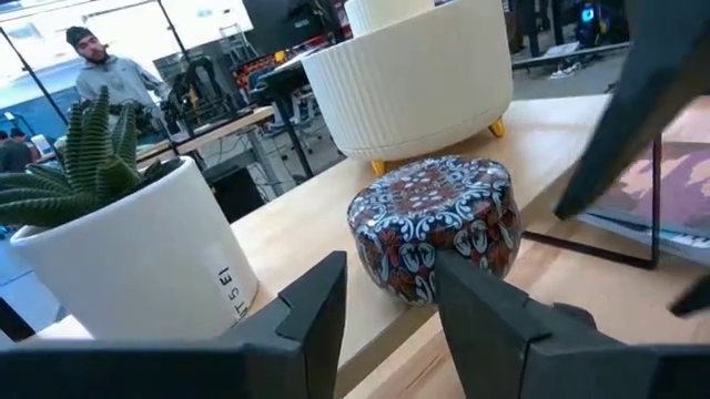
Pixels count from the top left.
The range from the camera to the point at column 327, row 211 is 25 cm.
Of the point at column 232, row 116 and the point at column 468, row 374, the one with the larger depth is the point at column 232, row 116.
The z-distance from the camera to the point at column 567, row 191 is 11 cm.
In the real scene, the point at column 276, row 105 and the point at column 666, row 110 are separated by 281 cm, point to point.
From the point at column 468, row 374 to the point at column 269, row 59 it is 286 cm.
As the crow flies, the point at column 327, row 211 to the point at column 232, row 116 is 218 cm.
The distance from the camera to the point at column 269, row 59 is 263 cm.
